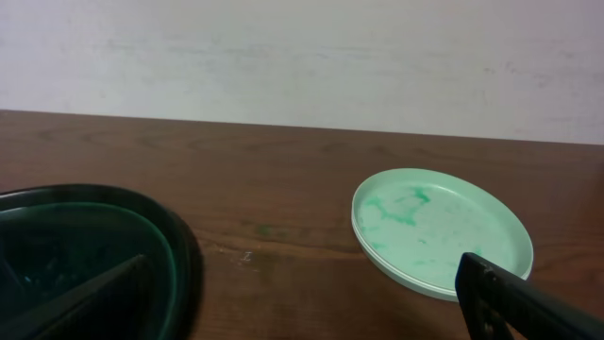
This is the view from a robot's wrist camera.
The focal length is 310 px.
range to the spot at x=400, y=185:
41.1 centimetres
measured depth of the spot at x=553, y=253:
33.7 centimetres
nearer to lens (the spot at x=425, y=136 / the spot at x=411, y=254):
the spot at x=411, y=254
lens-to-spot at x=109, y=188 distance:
39.4 centimetres
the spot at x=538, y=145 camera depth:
58.2 centimetres
